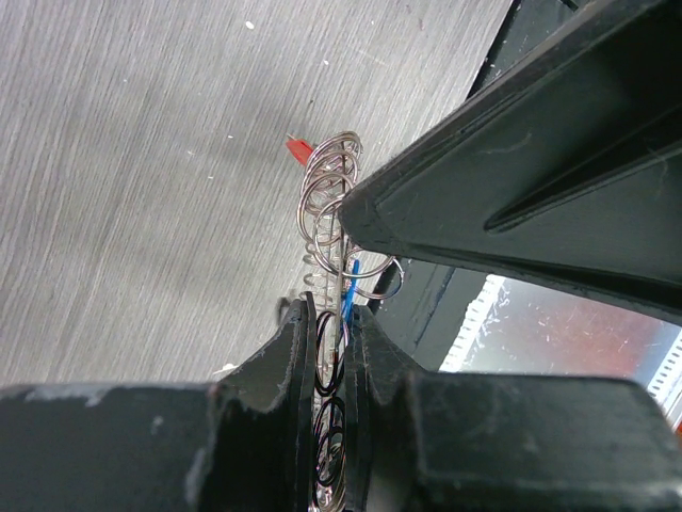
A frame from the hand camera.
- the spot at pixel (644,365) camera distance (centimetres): 57.4
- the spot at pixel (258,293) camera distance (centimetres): 36.3
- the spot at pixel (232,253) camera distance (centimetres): 34.6
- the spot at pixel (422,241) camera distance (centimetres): 9.9
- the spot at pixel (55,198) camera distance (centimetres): 29.3
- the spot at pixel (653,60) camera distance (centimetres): 6.8
